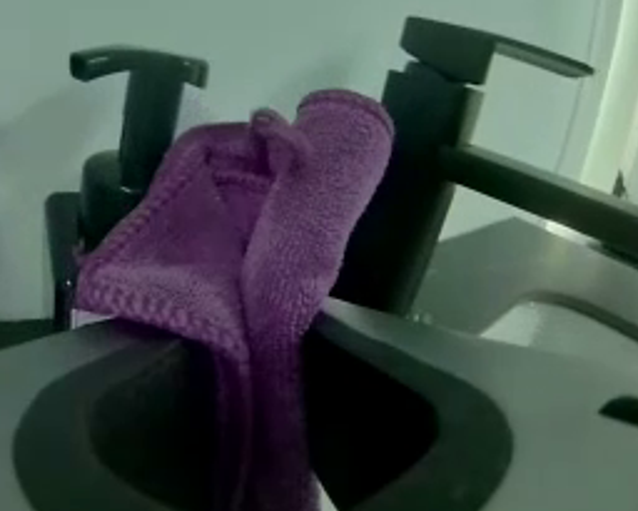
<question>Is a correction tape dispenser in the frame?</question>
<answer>No</answer>
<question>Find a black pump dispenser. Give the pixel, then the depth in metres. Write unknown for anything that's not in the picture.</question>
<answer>[133, 125], 0.108 m</answer>
